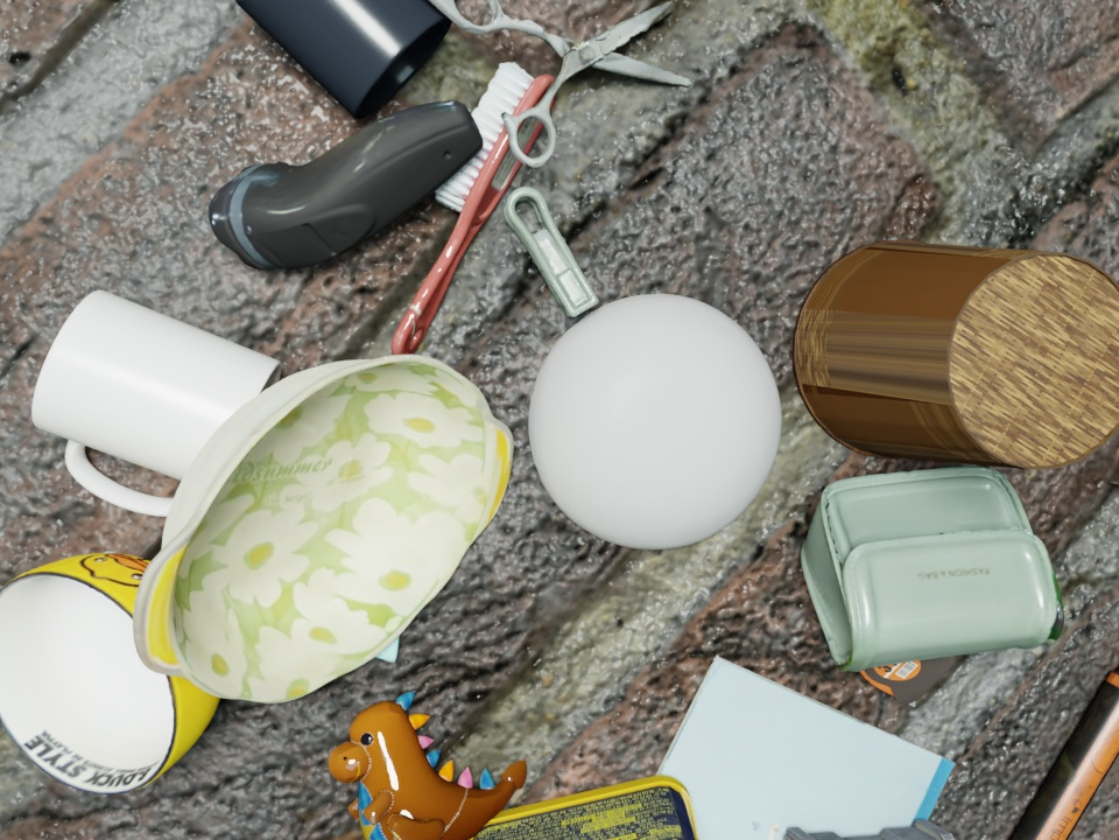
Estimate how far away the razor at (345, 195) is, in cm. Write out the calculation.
Edges: (217, 238), (482, 140)
Actual size parallel to the image plane ≈ 14.4 cm
Size in the image = √((482 − 217)² + (238 − 140)²) = 283 px
Focal length ≈ 1070 px
Distance = focal length × actual size / size in the image = 1070 × 14.4 / 283 = 54.4 cm
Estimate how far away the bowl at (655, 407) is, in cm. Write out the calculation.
Edges: (655, 294), (655, 550)
Actual size parallel to the image plane ≈ 14.5 cm
Size in the image = 550 − 294 = 256 px
Distance = focal length × actual size / size in the image = 1070 × 14.5 / 256 = 60.6 cm
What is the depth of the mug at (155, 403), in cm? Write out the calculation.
Edges: (68, 316), (260, 393)
Actual size parallel to the image plane ≈ 10.4 cm
Size in the image = √((260 − 68)² + (393 − 316)²) = 207 px
Distance = focal length × actual size / size in the image = 1070 × 10.4 / 207 = 53.8 cm
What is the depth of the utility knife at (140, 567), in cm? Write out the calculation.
Edges: (83, 565), (394, 662)
Actual size parallel to the image plane ≈ 17.7 cm
Size in the image = √((394 − 83)² + (662 − 565)²) = 326 px
Distance = focal length × actual size / size in the image = 1070 × 17.7 / 326 = 58.1 cm
